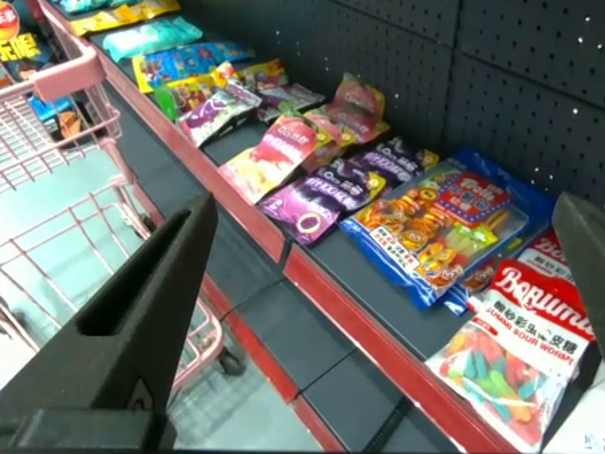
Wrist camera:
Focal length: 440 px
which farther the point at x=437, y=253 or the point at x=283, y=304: the point at x=283, y=304
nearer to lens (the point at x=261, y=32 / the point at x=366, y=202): the point at x=366, y=202
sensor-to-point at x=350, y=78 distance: 31.2 in
